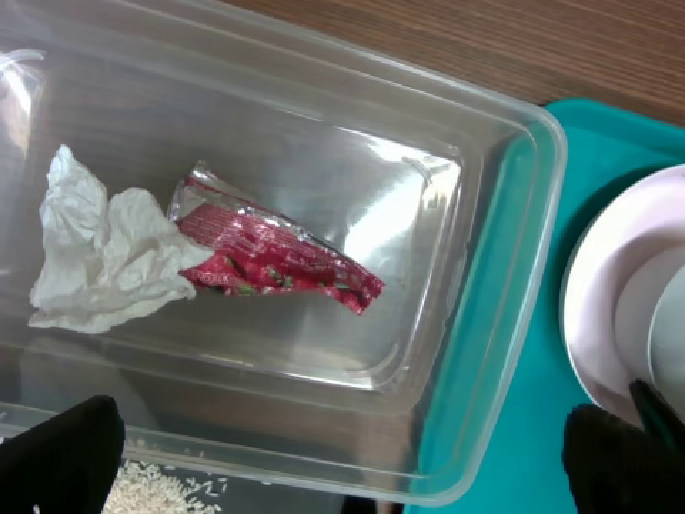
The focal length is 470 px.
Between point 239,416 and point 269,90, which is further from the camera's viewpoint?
point 239,416

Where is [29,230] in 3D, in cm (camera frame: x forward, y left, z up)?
(27.5, 18.6, 1.6)

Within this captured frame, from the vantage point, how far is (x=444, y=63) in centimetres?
29.3

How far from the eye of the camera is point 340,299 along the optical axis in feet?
0.936

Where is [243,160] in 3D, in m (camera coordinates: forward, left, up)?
(0.284, 0.061, 0.059)

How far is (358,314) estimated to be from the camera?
11.32 inches

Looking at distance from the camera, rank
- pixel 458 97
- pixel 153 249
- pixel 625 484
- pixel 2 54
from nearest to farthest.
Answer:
1. pixel 625 484
2. pixel 458 97
3. pixel 153 249
4. pixel 2 54

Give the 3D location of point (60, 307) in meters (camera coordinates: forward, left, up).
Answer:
(0.266, 0.162, -0.029)

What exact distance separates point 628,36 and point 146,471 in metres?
0.425

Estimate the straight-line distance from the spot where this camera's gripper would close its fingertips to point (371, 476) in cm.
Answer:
13.7

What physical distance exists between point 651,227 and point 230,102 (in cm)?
29.0

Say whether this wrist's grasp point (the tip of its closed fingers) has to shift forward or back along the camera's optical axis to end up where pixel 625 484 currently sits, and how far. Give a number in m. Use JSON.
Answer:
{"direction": "back", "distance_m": 0.020}

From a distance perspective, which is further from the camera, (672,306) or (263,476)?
(672,306)

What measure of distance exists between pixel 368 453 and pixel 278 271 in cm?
14.8

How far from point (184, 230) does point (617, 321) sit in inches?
11.18

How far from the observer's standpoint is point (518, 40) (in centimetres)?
29.7

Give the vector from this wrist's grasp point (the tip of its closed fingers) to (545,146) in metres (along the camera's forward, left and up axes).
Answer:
(0.105, -0.089, 0.082)

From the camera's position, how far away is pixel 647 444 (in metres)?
0.073

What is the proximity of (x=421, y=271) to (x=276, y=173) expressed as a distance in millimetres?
113

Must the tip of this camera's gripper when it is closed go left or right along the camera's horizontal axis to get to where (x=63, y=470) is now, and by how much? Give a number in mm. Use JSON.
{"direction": "left", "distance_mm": 46}

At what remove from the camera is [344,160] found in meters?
0.291

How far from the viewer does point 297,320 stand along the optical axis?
0.300 m

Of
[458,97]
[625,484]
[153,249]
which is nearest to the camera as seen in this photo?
[625,484]

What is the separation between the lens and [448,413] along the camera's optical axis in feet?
1.017

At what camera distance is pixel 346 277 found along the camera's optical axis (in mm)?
272

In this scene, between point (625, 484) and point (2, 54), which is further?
point (2, 54)

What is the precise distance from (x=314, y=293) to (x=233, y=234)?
0.072 meters
